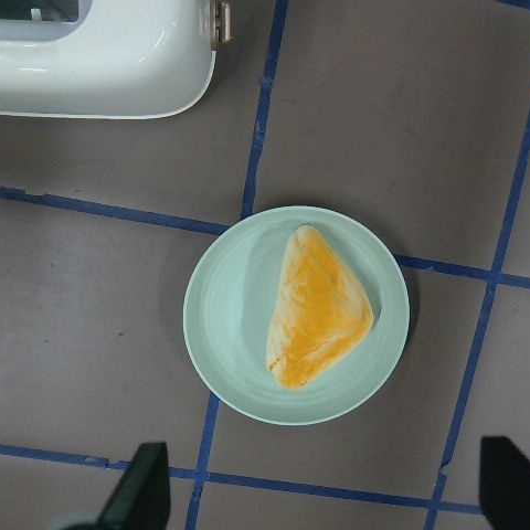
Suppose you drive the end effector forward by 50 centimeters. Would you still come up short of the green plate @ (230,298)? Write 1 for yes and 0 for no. 0
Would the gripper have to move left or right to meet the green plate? Left.
